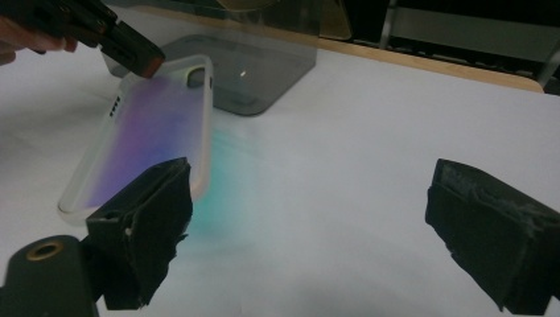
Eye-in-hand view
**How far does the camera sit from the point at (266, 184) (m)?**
0.218 m.

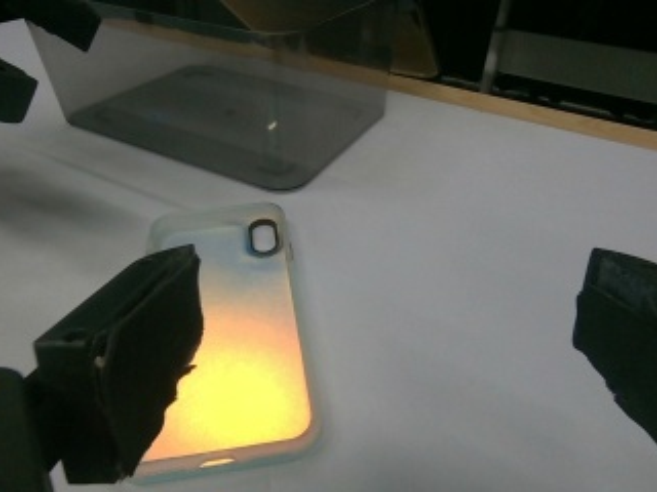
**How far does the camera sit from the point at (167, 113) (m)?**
0.297 m.

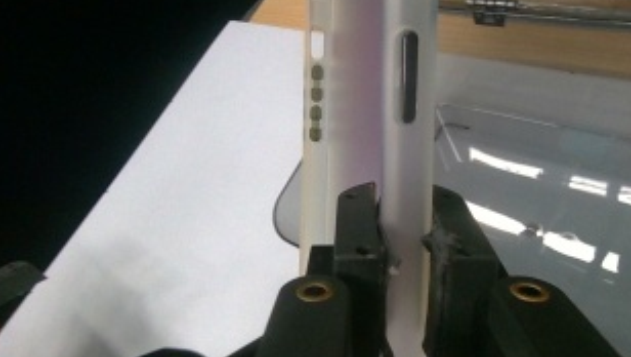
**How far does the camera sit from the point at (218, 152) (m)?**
0.456 m.

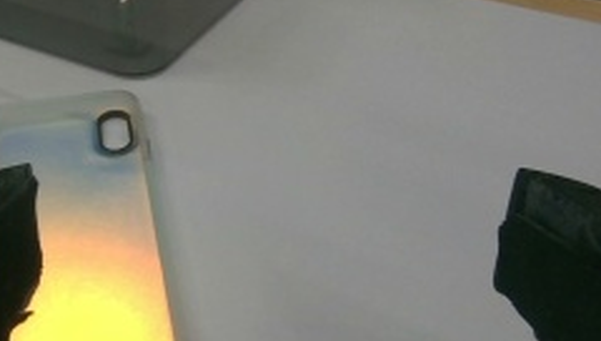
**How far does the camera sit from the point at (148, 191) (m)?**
0.221 m.

